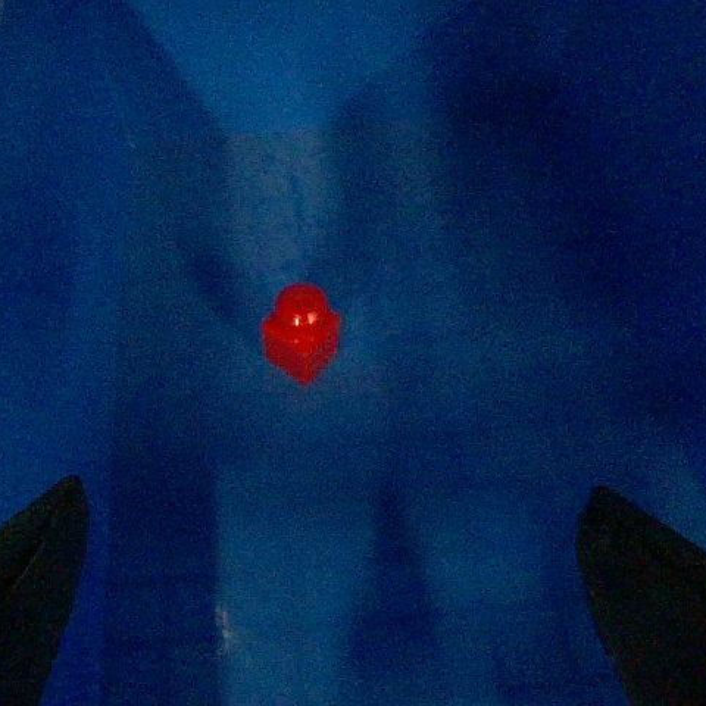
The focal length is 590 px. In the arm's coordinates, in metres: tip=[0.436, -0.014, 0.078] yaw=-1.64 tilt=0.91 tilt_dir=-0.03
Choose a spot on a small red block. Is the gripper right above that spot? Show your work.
Small red block: at (300, 333)
Going straight down, the gripper lands at: (315, 563)
Gap right in the image ~ -0.009 m
Gap up in the image ~ 0.110 m
Image right, in the arm's axes = (cos(yaw), sin(yaw)) = (cos(-1.64), sin(-1.64)) = (-0.069, -0.998)
Image up, in the arm's axes = (-sin(yaw), cos(yaw)) = (0.998, -0.069)
Move = gap right * image right + gap up * image up = -0.009 * (-0.069, -0.998) + 0.110 * (0.998, -0.069) = (0.110, 0.001) m
New position = tip + move = (0.436, -0.014) + (0.110, 0.001) = (0.546, -0.013) m
Length of the move = sqrt(0.110**2 + 0.001**2) = 0.110 m
Lined up (within 0.02 m)? 0.110 >= 0.02, so no
